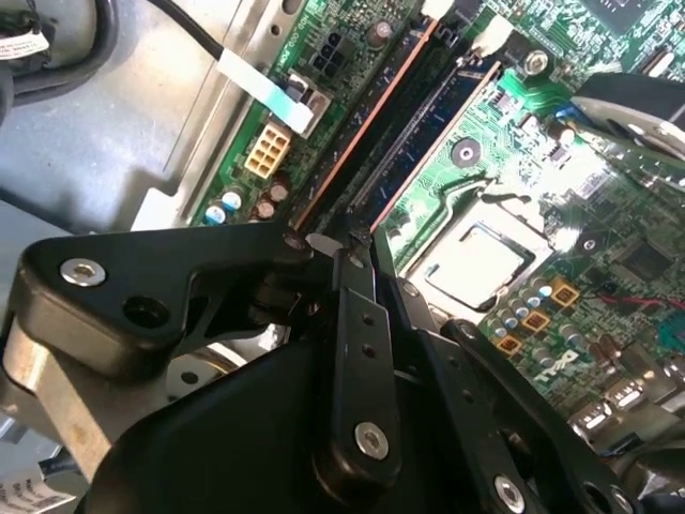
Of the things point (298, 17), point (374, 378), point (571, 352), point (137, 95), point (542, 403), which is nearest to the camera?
point (374, 378)

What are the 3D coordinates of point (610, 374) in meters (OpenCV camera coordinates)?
(0.149, 0.065, 0.231)

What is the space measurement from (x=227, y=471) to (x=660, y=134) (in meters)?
0.123

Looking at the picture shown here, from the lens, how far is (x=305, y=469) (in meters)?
0.061

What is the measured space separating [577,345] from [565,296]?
0.034 metres

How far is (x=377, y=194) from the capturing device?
157 millimetres

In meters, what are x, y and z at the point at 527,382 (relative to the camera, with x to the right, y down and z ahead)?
(0.046, 0.031, 0.104)

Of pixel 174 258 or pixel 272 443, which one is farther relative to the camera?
pixel 174 258

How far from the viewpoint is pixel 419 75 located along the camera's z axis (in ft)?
0.495

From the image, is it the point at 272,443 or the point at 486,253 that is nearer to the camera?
the point at 272,443

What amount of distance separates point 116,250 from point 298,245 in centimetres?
4.7

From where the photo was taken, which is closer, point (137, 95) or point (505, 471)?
point (505, 471)

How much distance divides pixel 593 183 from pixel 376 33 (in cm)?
11.1

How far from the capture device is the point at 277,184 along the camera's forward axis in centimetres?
16.3

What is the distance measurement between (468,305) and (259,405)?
154 millimetres

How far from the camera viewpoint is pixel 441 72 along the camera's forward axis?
0.492ft

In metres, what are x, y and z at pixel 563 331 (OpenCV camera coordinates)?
(0.114, 0.039, 0.216)

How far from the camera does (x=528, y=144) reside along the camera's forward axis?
16.8cm

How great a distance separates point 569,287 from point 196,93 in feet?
0.608

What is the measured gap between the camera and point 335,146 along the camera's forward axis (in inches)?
6.05

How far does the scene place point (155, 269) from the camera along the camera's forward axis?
7.9 centimetres

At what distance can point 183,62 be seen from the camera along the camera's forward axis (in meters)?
0.168

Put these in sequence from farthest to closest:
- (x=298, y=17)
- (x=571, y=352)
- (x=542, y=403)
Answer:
(x=571, y=352)
(x=298, y=17)
(x=542, y=403)
